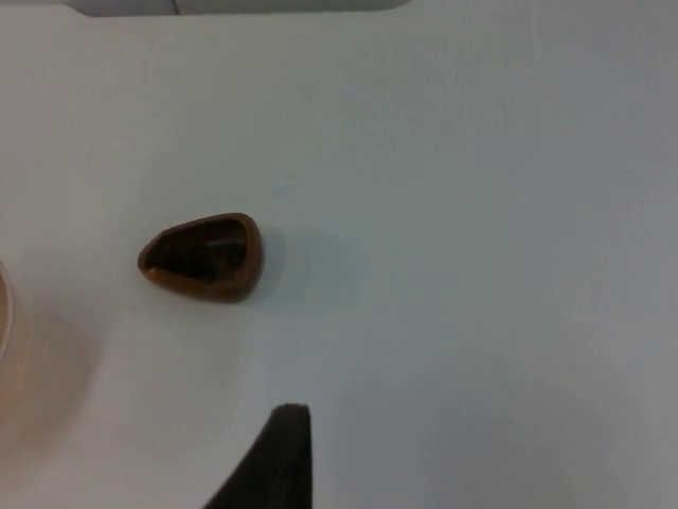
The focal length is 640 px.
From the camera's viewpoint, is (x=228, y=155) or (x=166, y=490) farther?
(x=228, y=155)

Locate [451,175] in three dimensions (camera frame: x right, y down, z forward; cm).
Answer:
(9.5, -8.1, 53.6)

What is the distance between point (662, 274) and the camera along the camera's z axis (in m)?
0.46

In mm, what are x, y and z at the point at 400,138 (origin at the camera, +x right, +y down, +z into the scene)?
(56, -119, 569)

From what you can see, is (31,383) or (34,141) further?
(34,141)

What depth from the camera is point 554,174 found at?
52.5 cm

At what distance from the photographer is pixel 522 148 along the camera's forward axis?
54.6 centimetres

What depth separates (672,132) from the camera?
54.1 centimetres

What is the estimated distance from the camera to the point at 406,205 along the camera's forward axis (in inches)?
20.52

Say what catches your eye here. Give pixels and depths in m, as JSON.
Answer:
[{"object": "cup", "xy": [202, 257], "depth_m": 0.490}]

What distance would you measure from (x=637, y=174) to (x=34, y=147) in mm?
529

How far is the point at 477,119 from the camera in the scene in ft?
1.88

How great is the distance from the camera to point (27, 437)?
43.4 centimetres

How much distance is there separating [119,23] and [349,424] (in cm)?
54.1

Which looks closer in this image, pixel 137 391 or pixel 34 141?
pixel 137 391

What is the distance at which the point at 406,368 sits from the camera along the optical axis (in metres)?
0.43

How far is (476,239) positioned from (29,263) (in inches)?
13.98

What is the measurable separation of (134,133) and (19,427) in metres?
0.29
